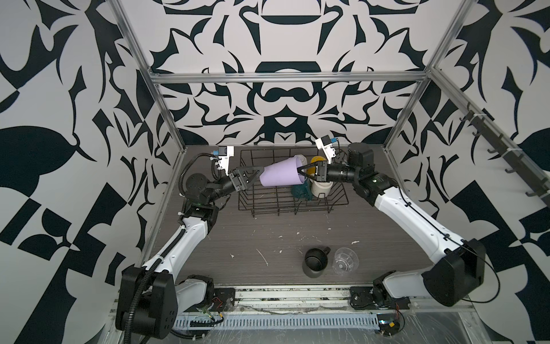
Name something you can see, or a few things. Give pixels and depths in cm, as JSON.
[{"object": "black mug", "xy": [315, 260], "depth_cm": 83.5}, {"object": "clear glass cup", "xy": [346, 261], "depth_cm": 83.2}]
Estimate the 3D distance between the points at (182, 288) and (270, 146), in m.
0.851
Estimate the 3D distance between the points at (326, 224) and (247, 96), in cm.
70.0
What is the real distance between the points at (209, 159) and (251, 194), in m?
0.402
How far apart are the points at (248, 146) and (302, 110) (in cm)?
37.2
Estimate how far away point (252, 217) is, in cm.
94.9
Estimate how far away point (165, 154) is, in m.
1.116
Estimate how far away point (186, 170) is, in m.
0.536
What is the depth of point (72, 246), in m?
0.598
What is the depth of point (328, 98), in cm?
106.2
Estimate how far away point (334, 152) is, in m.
0.678
